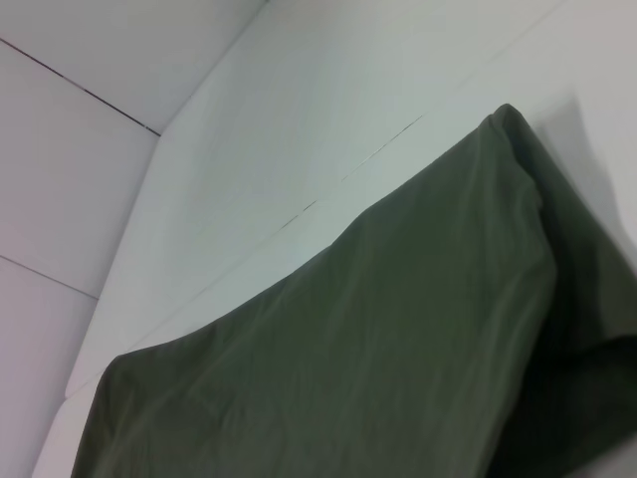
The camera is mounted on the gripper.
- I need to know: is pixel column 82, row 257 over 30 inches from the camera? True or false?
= true
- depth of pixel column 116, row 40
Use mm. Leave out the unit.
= 1073
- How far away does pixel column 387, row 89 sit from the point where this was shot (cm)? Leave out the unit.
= 48.7
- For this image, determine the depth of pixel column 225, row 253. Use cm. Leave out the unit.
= 61.6
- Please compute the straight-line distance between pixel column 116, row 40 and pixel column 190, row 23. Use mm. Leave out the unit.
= 137
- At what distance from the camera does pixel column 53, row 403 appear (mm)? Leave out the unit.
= 924
